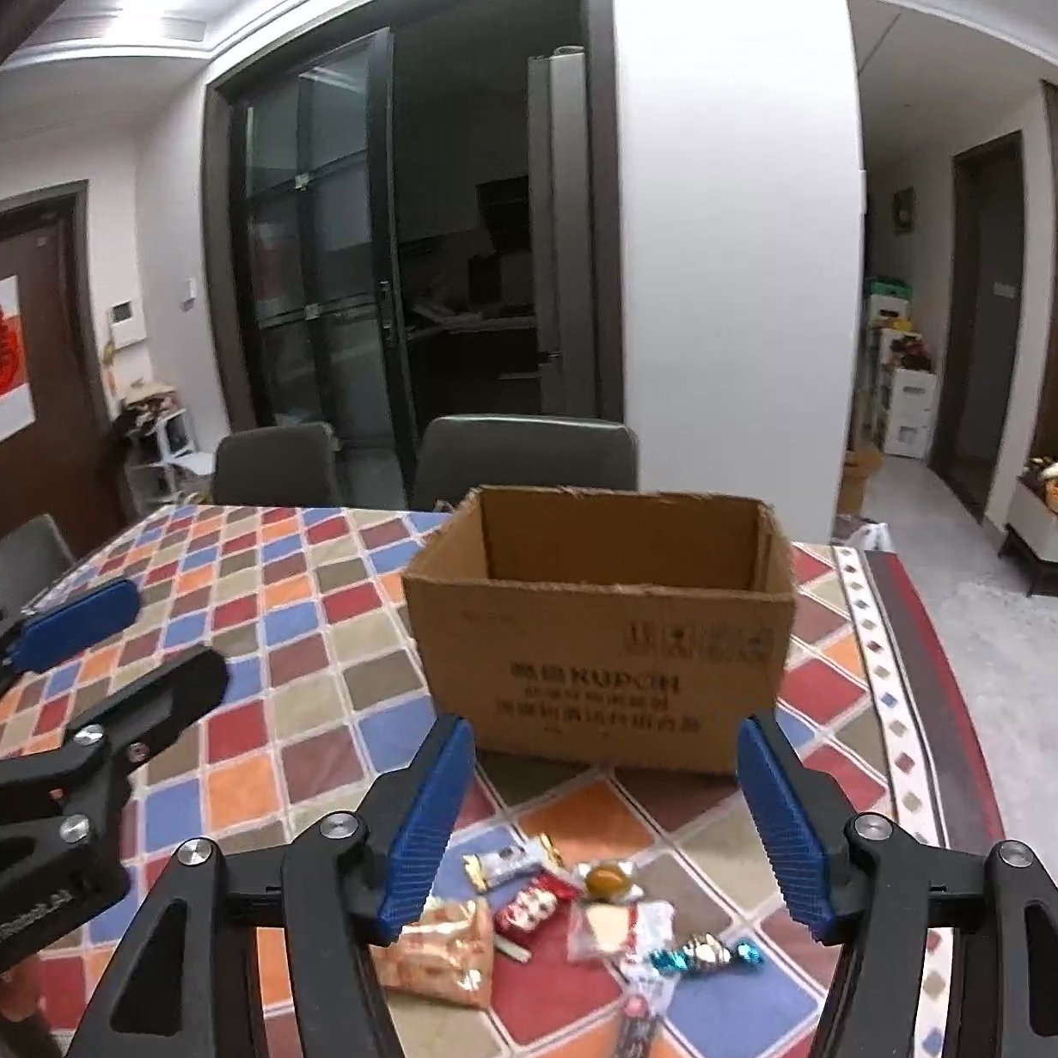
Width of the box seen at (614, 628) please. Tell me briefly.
Best guess: 22.0 centimetres.
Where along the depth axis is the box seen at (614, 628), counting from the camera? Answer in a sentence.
The camera is 28.7 centimetres from the box seen at (614, 628).
